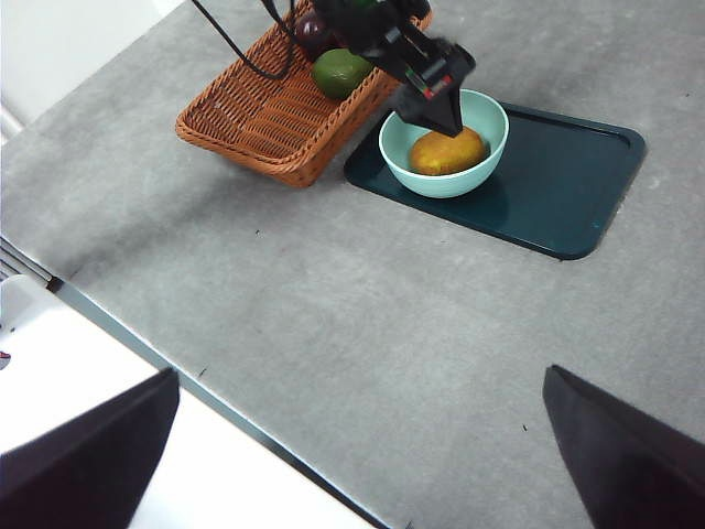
remaining end effector advance to the black tray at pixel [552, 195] ... 35.1 cm
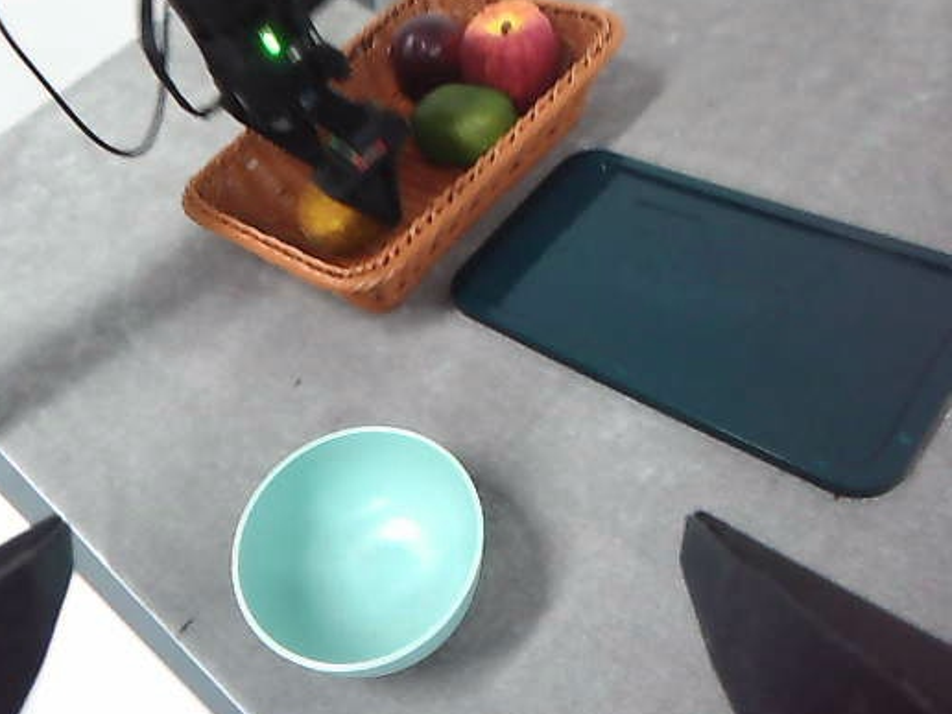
remaining end effector advance to the dark tray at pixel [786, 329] ... 32.2 cm
